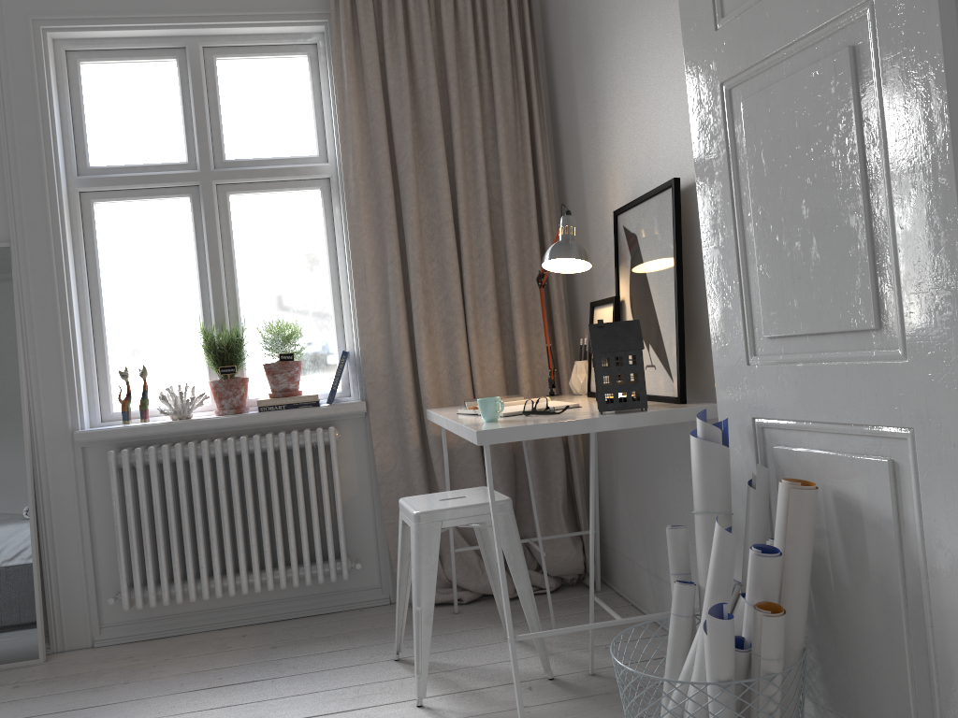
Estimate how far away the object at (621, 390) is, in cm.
233.1
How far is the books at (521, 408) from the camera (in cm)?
258.6
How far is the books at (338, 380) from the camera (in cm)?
333.3
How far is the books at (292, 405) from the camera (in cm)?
330.2
